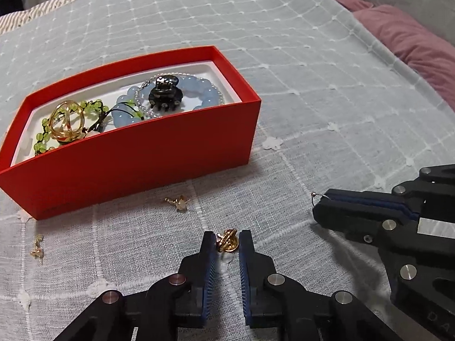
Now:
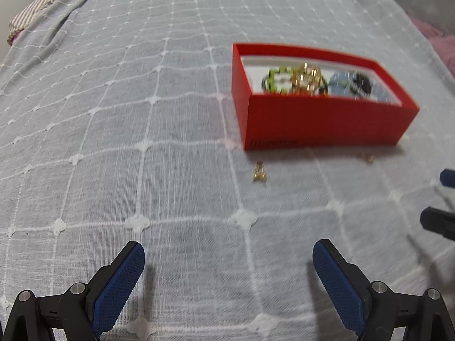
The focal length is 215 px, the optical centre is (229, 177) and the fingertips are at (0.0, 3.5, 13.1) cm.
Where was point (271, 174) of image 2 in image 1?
[48, 249]
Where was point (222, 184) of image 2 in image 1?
[13, 262]
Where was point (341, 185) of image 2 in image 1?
[117, 256]
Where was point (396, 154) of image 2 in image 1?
[244, 179]
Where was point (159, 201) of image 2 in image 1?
out of view
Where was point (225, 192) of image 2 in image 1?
[15, 270]
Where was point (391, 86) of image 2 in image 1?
[229, 77]
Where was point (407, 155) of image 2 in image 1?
[267, 175]
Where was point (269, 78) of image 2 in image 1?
[44, 132]
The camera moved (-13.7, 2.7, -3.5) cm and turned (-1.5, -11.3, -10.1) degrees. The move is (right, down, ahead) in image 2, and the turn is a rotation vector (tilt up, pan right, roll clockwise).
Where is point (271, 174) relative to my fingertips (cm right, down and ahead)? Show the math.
Same point in image 1: (48, 249)
Lens distortion: too large to triangulate
Estimated depth ≈ 15.8 cm
Right of the camera = (x - centre x) × depth / focal length = (271 - 229) × 15.8 / 215 = 3.1 cm
Down from the camera = (y - centre y) × depth / focal length = (174 - 177) × 15.8 / 215 = -0.2 cm
From the fingertips = (right, down, depth) - fingertips = (3.1, -0.2, 15.8) - (0.0, 3.5, 13.1) = (3.1, -3.7, 2.7) cm
Is that point where the fingertips would close? no
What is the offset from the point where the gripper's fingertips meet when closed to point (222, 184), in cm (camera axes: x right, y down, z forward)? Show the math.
Same point in image 1: (13, 262)
Lens distortion: too large to triangulate
Estimated depth ≈ 15.1 cm
Right of the camera = (x - centre x) × depth / focal length = (222 - 229) × 15.1 / 215 = -0.5 cm
Down from the camera = (y - centre y) × depth / focal length = (184 - 177) × 15.1 / 215 = 0.5 cm
From the fingertips = (right, down, depth) - fingertips = (-0.5, 0.5, 15.1) - (0.0, 3.5, 13.1) = (-0.5, -3.0, 2.0) cm
Is that point where the fingertips would close? no
